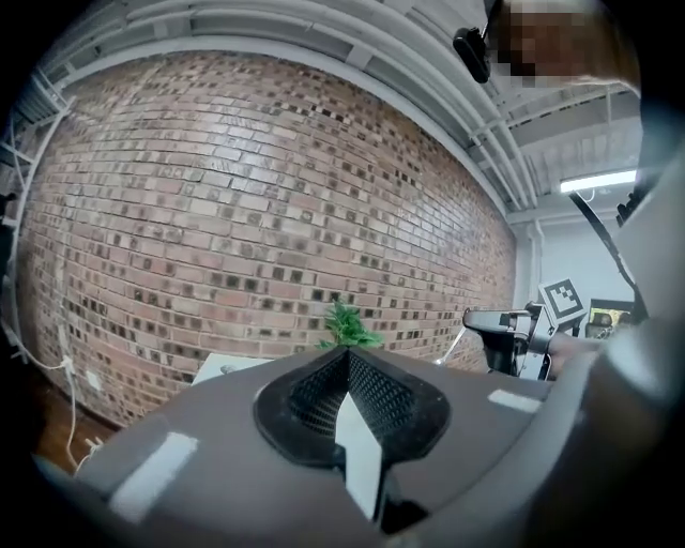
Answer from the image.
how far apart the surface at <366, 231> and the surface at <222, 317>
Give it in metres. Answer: about 0.69m
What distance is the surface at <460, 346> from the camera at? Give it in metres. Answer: about 1.16m
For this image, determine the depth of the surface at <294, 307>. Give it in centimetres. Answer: about 61cm
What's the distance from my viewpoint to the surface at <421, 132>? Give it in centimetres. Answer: about 93cm
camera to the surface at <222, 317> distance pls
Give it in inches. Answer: about 19in
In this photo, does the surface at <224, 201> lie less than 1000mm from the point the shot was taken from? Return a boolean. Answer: true
